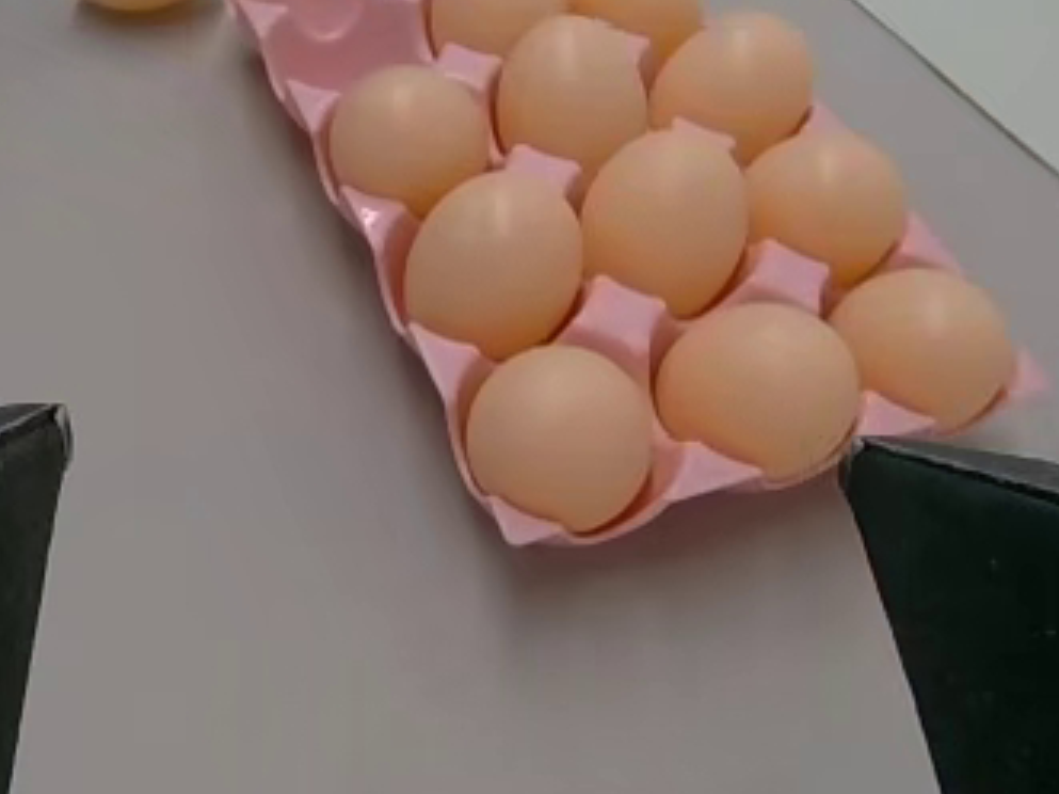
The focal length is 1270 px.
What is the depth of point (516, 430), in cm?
25.6
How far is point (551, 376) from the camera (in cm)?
26.3
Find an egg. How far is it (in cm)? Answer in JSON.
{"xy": [558, 440], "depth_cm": 25.3}
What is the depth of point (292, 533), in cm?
27.9
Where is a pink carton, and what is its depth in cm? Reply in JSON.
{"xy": [321, 17], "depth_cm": 39.5}
